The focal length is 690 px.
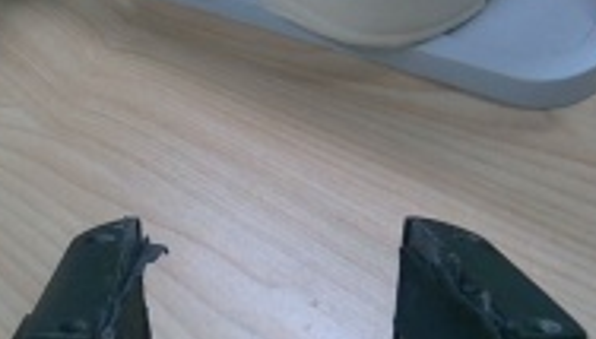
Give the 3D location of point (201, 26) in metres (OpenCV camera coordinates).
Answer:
(-0.042, -0.060, 0.296)

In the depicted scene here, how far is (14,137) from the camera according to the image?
0.914ft

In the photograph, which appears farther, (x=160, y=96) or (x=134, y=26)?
(x=134, y=26)

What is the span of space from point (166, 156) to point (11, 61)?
111mm

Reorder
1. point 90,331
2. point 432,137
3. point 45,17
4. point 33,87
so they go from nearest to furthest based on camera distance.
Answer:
point 90,331
point 432,137
point 33,87
point 45,17

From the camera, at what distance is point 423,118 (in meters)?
0.239

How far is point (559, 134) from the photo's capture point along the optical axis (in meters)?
0.224

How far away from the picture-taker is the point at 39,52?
0.310 meters

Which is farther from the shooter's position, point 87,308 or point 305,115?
point 305,115

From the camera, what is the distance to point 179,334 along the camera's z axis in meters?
0.206

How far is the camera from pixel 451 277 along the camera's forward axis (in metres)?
0.087

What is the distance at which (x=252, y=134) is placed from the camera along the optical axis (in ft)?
0.823

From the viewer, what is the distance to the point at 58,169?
0.855 feet

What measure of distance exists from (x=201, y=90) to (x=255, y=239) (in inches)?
2.99

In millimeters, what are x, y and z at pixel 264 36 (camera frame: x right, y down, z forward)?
(-14, -53, 283)

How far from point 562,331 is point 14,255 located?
0.692 ft

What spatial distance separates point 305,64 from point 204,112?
0.042 m

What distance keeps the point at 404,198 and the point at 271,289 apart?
2.00 inches

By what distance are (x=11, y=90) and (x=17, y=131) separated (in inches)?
1.10

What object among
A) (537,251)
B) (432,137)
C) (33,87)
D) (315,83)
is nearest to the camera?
(537,251)

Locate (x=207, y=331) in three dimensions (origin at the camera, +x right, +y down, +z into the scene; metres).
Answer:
(-0.028, 0.049, 0.204)

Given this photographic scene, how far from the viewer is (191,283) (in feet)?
0.709

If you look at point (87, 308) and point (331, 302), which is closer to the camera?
point (87, 308)
